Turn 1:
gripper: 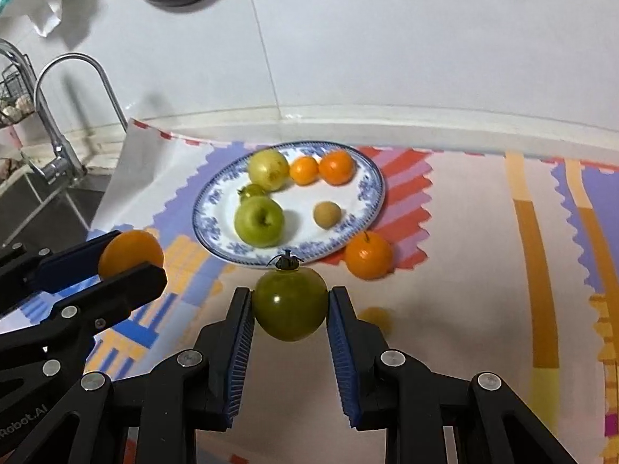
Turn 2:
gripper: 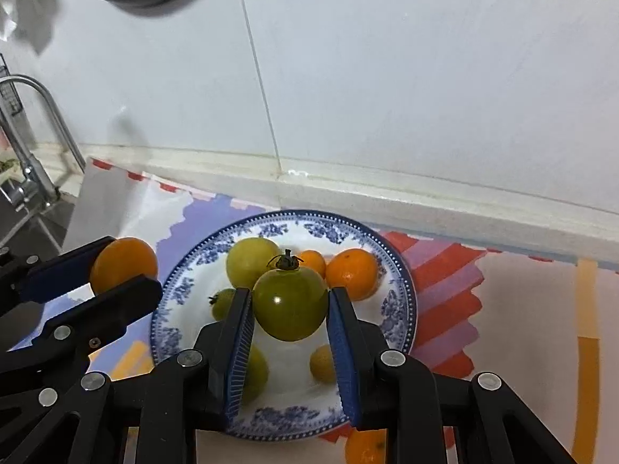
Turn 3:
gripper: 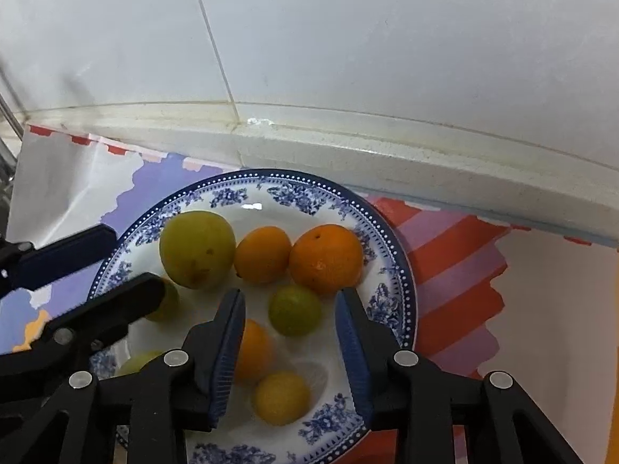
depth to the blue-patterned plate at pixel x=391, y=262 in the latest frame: 18.2 centimetres
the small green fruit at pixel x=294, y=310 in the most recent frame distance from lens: 16.1 centimetres
